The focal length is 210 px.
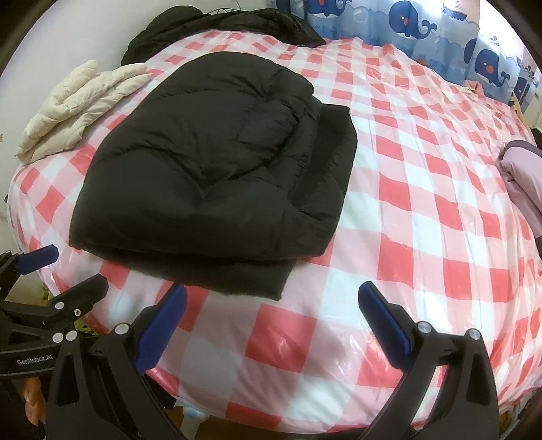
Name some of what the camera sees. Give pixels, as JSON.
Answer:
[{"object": "whale-print curtain", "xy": [423, 24]}]

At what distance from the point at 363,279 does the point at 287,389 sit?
0.137 m

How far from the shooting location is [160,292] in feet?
0.647

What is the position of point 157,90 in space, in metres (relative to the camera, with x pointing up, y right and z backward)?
(0.181, -0.154, -0.202)

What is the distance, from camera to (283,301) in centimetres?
19.2

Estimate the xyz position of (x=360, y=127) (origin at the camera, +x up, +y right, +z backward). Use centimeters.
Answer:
(19.6, 17.5, -35.6)

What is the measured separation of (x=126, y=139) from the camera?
139mm

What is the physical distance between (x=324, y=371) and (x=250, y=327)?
0.083 meters

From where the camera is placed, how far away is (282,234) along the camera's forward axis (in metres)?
0.150

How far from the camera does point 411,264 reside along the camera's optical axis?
0.689 ft

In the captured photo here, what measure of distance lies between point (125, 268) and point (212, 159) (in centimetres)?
18.2

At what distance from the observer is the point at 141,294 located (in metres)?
0.194

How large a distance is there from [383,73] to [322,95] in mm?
315

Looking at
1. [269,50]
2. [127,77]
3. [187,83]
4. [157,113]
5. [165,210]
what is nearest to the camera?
[165,210]

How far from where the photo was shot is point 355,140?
10.43 inches

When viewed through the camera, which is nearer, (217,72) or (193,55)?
(217,72)

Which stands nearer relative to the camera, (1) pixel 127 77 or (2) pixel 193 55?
(1) pixel 127 77

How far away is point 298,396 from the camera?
145 mm
